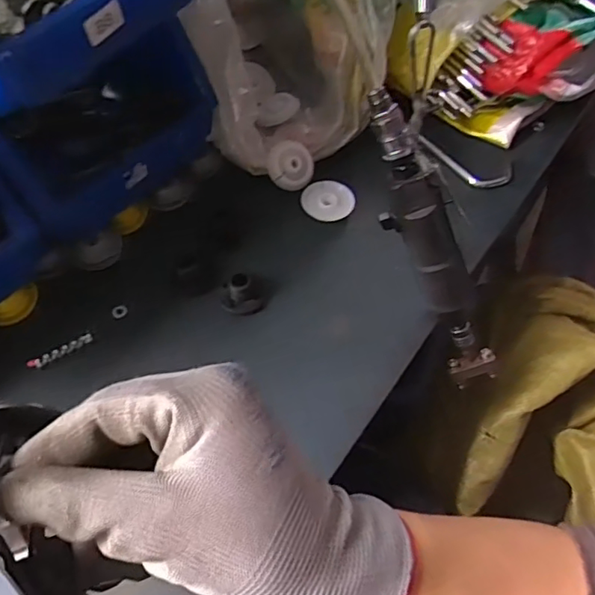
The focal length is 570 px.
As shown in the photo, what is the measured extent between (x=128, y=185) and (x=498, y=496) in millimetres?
609

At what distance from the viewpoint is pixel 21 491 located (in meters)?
0.187

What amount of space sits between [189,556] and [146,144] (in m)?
0.427

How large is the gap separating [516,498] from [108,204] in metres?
0.611

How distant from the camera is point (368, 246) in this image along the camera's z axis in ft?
1.708

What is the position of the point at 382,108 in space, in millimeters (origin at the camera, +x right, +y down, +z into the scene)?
(58, -129, 389)

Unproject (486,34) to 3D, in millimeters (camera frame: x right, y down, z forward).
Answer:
(185, -257, 555)

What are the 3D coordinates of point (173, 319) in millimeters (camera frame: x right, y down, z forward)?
(-107, 19, 488)

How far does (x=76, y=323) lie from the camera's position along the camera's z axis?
1.608ft

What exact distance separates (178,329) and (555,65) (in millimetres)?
433

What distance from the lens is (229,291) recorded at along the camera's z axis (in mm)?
494

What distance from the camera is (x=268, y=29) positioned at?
63.8cm

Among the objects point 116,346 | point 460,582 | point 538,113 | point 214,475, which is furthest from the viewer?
point 538,113

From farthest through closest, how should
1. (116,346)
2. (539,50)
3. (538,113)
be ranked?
(538,113) > (539,50) > (116,346)

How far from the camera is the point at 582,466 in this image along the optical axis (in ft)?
2.237

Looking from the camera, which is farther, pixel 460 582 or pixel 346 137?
pixel 346 137

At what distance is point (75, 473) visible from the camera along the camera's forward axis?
7.60 inches

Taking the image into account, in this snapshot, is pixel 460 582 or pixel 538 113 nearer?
pixel 460 582

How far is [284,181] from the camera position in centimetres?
55.8

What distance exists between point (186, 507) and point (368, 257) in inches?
13.96

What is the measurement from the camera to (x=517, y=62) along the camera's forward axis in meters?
0.551

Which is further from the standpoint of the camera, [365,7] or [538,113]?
[538,113]

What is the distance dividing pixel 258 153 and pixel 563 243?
584 millimetres
